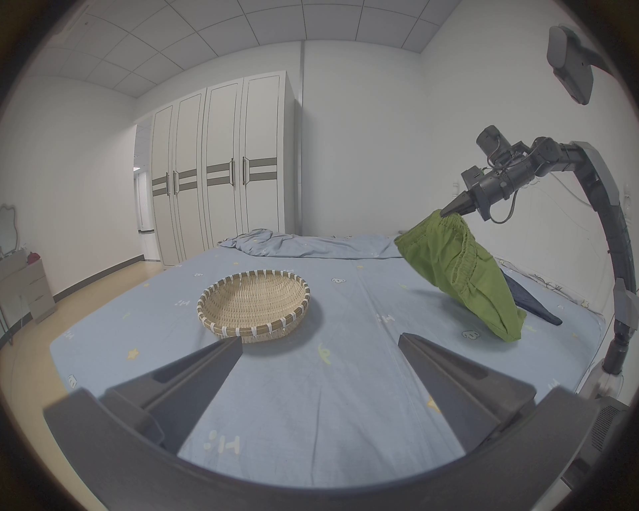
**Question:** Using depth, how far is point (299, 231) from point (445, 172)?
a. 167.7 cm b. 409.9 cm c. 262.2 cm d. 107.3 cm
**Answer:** a. 167.7 cm

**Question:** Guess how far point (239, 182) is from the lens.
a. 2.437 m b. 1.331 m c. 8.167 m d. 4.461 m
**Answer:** b. 1.331 m

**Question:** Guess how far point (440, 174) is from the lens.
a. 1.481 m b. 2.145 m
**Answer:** a. 1.481 m

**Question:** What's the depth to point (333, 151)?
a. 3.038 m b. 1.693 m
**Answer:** b. 1.693 m

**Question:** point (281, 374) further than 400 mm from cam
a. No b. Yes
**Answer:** a. No

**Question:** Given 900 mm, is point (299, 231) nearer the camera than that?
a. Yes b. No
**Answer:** b. No

